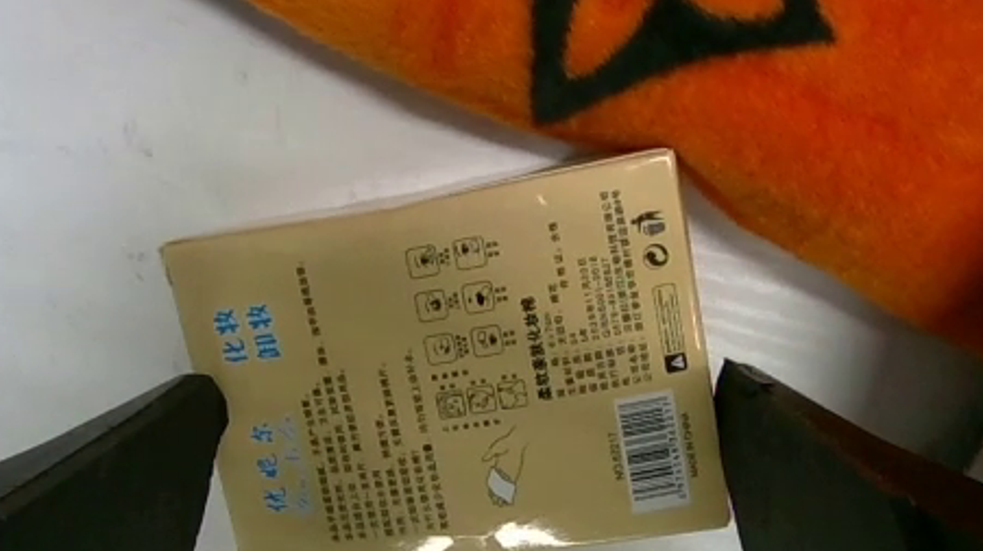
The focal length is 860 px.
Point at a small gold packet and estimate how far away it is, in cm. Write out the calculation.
Pixel: (450, 369)
Endpoints: (230, 416), (701, 337)
Size in pixels = √((701 − 230)² + (416 − 337)²) = 478 px
True size ≈ 8.0 cm
Distance = focal length × true size / size in pixels = 860 × 8.0 / 478 = 14.4 cm
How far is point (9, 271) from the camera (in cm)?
17.7
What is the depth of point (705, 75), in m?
0.134
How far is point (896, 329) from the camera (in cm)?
17.5
